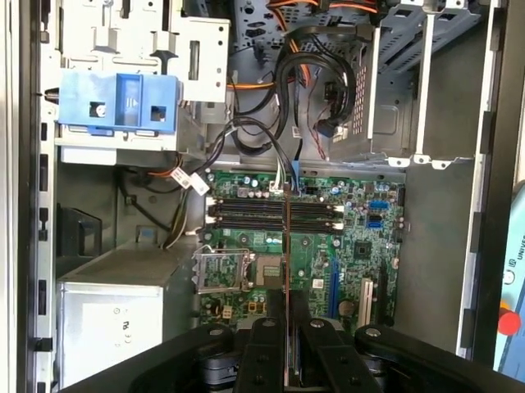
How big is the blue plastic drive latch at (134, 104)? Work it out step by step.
True size ≈ 8.2 cm
Endpoints: (59, 101), (176, 107)
Size in pixels = sqrt((176 - 59)^2 + (107 - 101)^2) = 117 px
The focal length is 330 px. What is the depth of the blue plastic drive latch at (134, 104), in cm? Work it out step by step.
Depth = focal length * true size / size in pixels = 330 * 8.2 / 117 = 23.1 cm
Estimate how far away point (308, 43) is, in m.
0.32
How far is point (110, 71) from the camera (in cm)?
22.4
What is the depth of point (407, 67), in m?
0.36
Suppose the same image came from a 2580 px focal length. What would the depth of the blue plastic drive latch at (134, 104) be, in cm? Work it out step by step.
Depth = focal length * true size / size in pixels = 2580 * 8.2 / 117 = 180.8 cm
